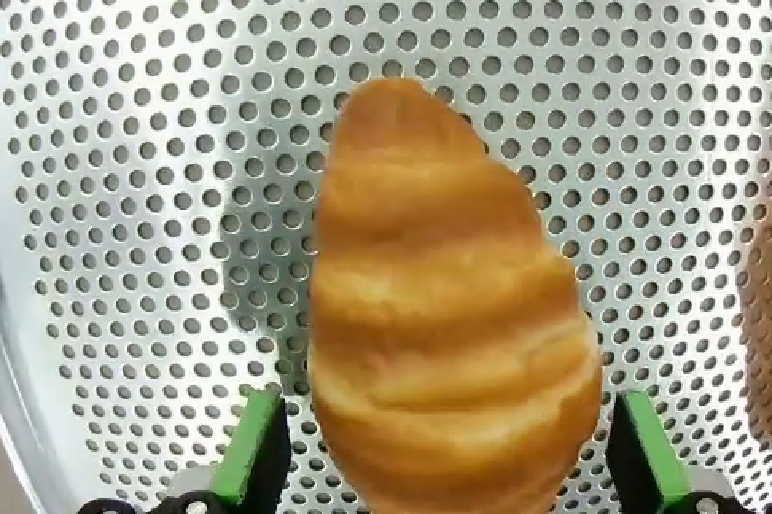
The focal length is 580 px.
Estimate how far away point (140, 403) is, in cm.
15.3
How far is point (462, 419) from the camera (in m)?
0.11
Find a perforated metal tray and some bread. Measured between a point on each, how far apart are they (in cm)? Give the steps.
Perforated metal tray: pixel (658, 27), depth: about 13.7 cm
Bread: pixel (456, 377), depth: about 11.1 cm
Gap in the image plane: about 9.8 cm
Depth gap = 13.7 - 11.1 = 2.6 cm
Distance = sqrt(gap in the image plane^2 + depth gap^2) = sqrt(9.8^2 + 2.6^2) = 10.1 cm
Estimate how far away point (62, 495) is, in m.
0.16
